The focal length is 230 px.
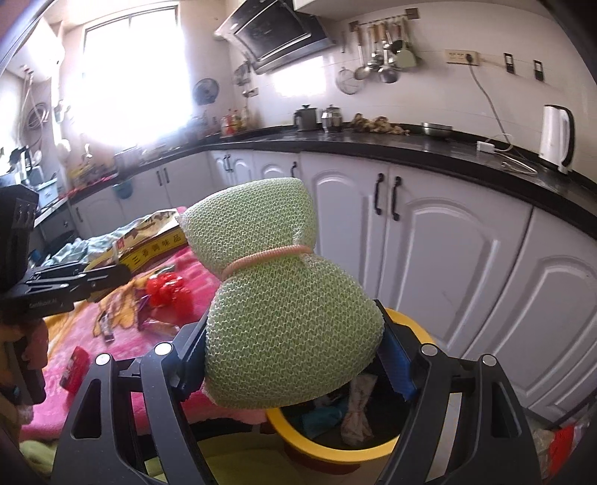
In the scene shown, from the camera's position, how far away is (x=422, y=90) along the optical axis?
2.523ft

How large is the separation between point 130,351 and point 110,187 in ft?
5.462

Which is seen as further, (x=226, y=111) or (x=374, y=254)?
(x=226, y=111)

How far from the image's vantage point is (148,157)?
5.496 ft

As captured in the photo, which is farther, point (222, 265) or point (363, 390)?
point (363, 390)

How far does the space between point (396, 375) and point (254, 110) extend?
7.689 ft

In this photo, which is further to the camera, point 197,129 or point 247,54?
point 197,129

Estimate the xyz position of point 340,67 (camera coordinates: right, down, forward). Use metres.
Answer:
(0.262, -1.051, 1.038)

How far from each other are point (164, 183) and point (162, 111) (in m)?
0.891

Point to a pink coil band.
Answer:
[269, 257]

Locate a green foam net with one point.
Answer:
(276, 299)

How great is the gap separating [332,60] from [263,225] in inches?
58.12

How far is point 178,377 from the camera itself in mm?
64

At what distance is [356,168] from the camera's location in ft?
2.146

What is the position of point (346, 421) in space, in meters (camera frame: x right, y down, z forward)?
(0.107, 0.374, 0.370)

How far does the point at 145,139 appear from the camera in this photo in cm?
170.9

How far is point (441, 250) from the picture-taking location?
0.521 meters

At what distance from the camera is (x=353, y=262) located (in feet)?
2.764

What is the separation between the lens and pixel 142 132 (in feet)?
5.458
